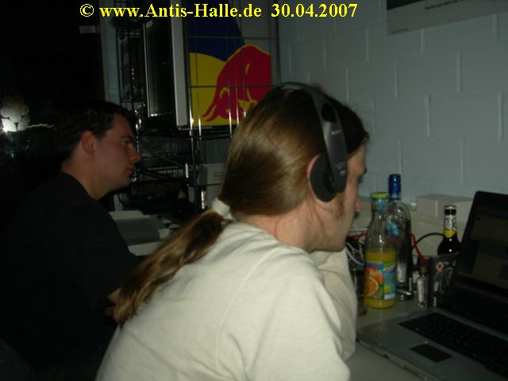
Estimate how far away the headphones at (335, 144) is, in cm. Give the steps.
Edge pixels: (288, 81), (330, 201)
Actual size ≈ 19.0 cm
Size in pixels = √((330 - 288)² + (201 - 81)²) = 127 px
Focal length ≈ 530 px
Distance = focal length · actual size / size in pixels = 530 · 19.0 / 127 = 79.3 cm
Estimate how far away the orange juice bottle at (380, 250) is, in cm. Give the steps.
Edge pixels: (380, 192), (380, 309)
Actual size ≈ 29.3 cm
Size in pixels = 309 - 192 = 117 px
Distance = focal length · actual size / size in pixels = 530 · 29.3 / 117 = 132.7 cm
